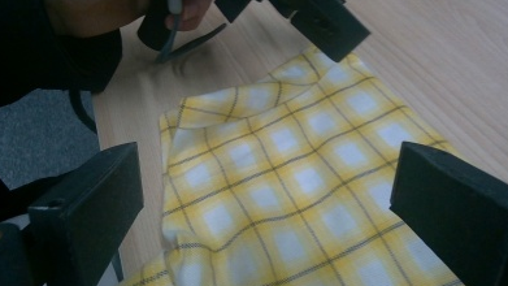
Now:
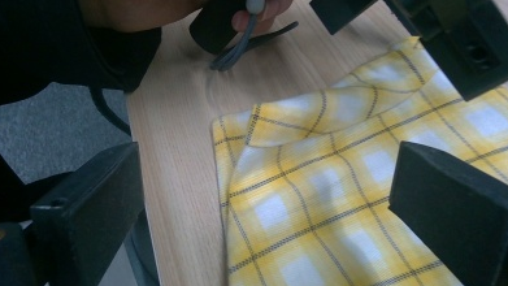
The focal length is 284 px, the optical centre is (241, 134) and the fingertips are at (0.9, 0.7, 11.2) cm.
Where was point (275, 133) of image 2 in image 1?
[198, 118]
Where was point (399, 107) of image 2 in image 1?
[301, 96]
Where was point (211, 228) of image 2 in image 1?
[155, 192]
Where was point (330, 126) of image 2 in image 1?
[245, 112]
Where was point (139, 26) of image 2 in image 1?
[93, 32]
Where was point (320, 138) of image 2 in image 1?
[238, 122]
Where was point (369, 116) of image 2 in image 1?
[277, 104]
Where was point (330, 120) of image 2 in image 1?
[243, 107]
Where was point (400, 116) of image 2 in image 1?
[301, 103]
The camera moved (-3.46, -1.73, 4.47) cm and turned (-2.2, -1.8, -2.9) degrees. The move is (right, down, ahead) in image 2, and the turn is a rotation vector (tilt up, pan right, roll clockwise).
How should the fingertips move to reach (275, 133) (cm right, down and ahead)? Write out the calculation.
Same point in image 1: (198, 118)
Lens distortion: small
Without the rotation = (198, 118) rotated by (2.2, 1.8, 2.9) degrees = (208, 105)
Disparity in x = 208 - 275 = -67 px
Pixels from centre = 208 - 241 = -33 px
Depth = (focal length * move right - pixels from centre * move ahead) / disparity = (284 * (-3.46) - (-33) * 4.47) / (-67) = (-982.64 - (-147.51)) / (-67) = -835.13 / (-67) = 12.5 cm
Right of the camera = (x - centre x) * depth / focal length = (275 - 241) * 12.5 / 284 = 1.5 cm
Down from the camera = (y - centre y) * depth / focal length = (133 - 134) * 12.5 / 284 = 0.0 cm
From the fingertips = (right, down, depth) - fingertips = (1.5, 0.0, 12.5) - (0.9, 0.7, 11.2) = (0.6, -0.7, 1.3) cm
Would the fingertips close on that exact spot? maybe
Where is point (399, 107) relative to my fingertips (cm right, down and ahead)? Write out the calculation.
Same point in image 1: (301, 96)
Lens distortion: small
Without the rotation = (301, 96) rotated by (2.2, 1.8, 2.9) degrees = (313, 88)
Disparity in x = 313 - 399 = -86 px
Pixels from centre = 313 - 241 = 72 px
Depth = (focal length * move right - pixels from centre * move ahead) / disparity = (284 * (-3.46) - 72 * 4.47) / (-86) = (-982.64 - 321.84) / (-86) = -1304.48 / (-86) = 15.2 cm
Right of the camera = (x - centre x) * depth / focal length = (399 - 241) * 15.2 / 284 = 8.5 cm
Down from the camera = (y - centre y) * depth / focal length = (107 - 134) * 15.2 / 284 = -1.4 cm
From the fingertips = (right, down, depth) - fingertips = (8.5, -1.4, 15.2) - (0.9, 0.7, 11.2) = (7.6, -2.1, 4.0) cm
Would the fingertips close on that exact spot? no
